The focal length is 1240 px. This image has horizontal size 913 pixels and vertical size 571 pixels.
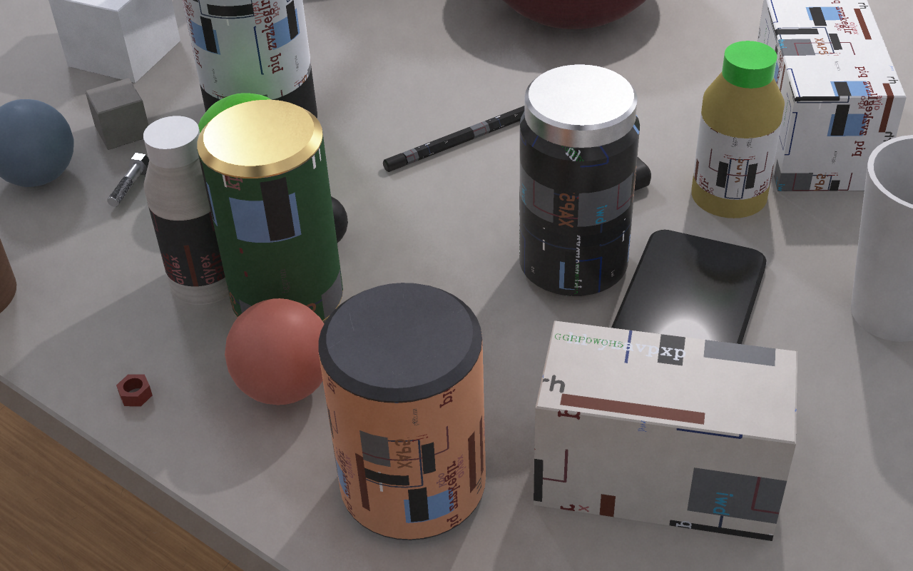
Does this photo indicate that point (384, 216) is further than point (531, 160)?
Yes

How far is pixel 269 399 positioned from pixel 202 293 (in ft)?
0.354

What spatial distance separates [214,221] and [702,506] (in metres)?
0.297

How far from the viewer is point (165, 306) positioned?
0.733 metres

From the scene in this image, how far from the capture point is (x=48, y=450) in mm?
1494

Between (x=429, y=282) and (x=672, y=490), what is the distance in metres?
0.217

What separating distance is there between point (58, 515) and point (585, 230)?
953 millimetres

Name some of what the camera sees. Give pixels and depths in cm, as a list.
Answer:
- bolt [129,178]: 80.8 cm
- box [665,429]: 56.1 cm

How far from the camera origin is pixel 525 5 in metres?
0.898

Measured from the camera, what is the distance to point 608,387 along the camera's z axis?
22.68 inches

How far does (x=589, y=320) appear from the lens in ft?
2.342

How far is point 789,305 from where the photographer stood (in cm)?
71.7

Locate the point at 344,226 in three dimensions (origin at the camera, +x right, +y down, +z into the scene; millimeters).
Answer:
(-68, -36, 753)

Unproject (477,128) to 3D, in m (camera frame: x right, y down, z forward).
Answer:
(0.014, -0.106, 0.837)

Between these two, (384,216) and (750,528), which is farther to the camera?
(384,216)

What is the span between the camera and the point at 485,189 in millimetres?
803

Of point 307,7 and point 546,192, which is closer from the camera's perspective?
point 546,192

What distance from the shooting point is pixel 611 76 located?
2.209 ft
